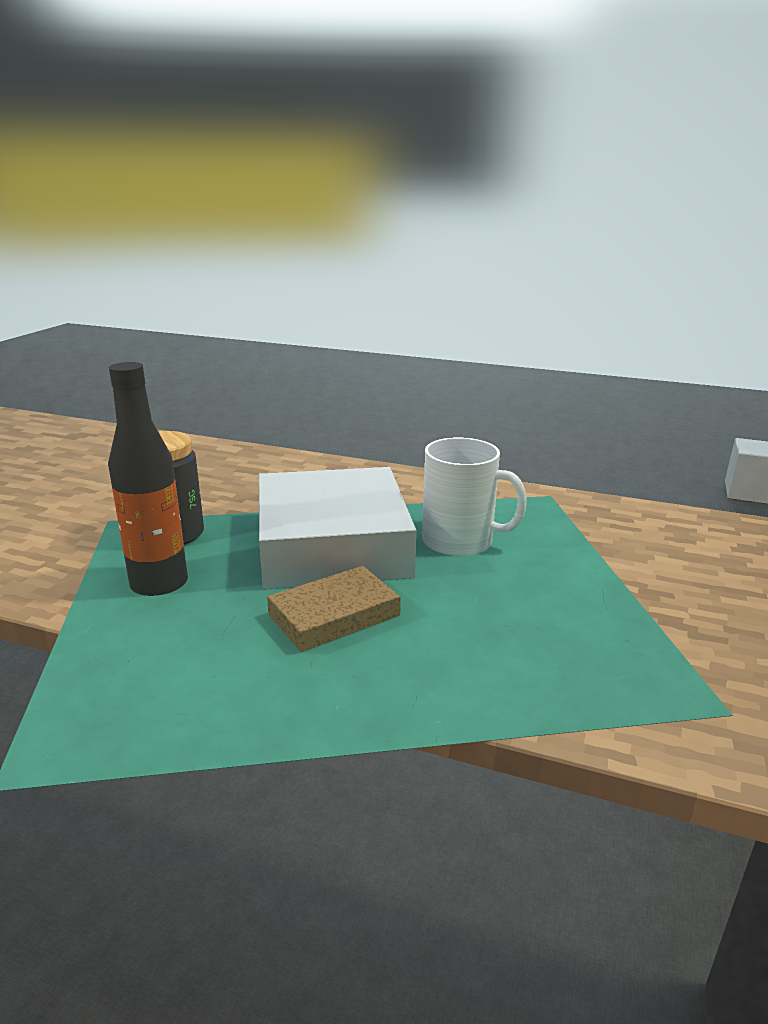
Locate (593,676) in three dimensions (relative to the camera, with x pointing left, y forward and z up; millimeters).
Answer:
(-183, 628, -144)

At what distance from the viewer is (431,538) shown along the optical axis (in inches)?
32.39

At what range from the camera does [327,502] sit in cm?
80.1

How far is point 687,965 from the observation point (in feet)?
4.394

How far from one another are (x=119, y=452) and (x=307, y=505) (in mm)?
209

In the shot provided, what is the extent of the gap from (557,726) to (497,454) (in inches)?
12.69

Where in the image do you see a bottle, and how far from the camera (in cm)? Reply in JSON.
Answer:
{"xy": [144, 490], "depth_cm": 68.4}

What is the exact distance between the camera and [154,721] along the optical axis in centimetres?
57.3

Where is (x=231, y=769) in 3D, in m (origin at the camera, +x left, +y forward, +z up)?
(0.373, 1.756, -0.630)

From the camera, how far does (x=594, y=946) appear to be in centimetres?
137.0

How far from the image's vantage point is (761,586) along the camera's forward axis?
2.504 feet

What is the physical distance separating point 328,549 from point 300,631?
0.387ft

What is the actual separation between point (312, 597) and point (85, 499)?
417 mm

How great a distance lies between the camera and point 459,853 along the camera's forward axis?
1.550m

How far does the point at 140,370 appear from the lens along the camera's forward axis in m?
0.657

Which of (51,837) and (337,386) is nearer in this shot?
(51,837)

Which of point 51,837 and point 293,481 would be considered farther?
point 51,837

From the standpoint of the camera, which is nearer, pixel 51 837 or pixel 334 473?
pixel 334 473

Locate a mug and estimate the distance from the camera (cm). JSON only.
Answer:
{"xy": [464, 496], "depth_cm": 78.2}
